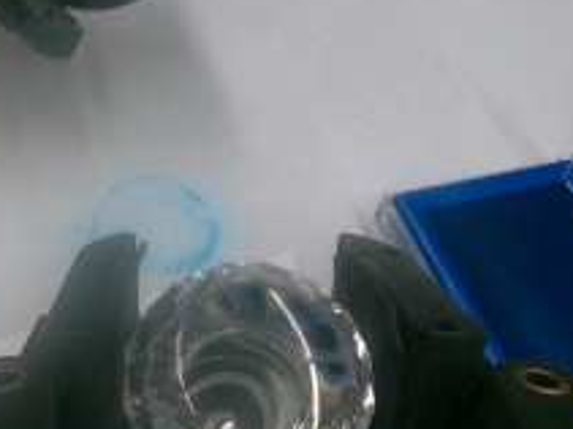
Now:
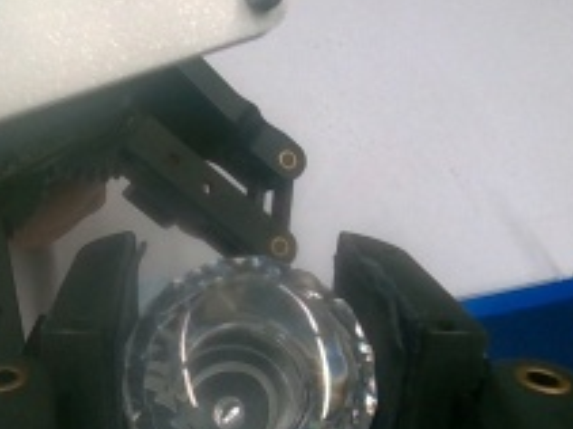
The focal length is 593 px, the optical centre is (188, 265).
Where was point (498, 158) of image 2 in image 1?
[483, 52]
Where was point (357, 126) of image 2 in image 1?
[339, 23]
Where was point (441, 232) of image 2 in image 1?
[425, 125]
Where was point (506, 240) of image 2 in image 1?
[491, 131]
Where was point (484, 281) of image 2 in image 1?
[469, 168]
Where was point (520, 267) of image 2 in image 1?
[504, 157]
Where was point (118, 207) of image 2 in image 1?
[95, 108]
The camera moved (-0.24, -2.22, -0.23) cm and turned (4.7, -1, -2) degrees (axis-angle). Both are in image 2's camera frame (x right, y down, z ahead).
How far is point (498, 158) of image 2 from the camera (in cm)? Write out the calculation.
Same point in image 1: (483, 52)
Lens distortion: small
Corrected for the turn = (483, 52) rotated by (-4.7, 1, 2) degrees = (495, 114)
Parallax in y = 114 - 158 = -44 px
Pixels from centre = 114 - 265 = -151 px
Depth = (focal length · move down - pixels from centre · move ahead) / parallax = (593 · (-2.22) - (-151) · (-0.23)) / (-44) = (-1316.46 - 34.73) / (-44) = -1351.19 / (-44) = 30.7 cm
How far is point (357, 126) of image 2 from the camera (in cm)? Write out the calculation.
Same point in image 1: (339, 23)
Lens distortion: small
Corrected for the turn = (339, 23) rotated by (-4.7, 1, 2) degrees = (353, 82)
Parallax in y = 82 - 126 = -44 px
Pixels from centre = 82 - 265 = -183 px
Depth = (focal length · move down - pixels from centre · move ahead) / parallax = (593 · (-2.22) - (-183) · (-0.23)) / (-44) = (-1316.46 - 42.09) / (-44) = -1358.55 / (-44) = 30.9 cm
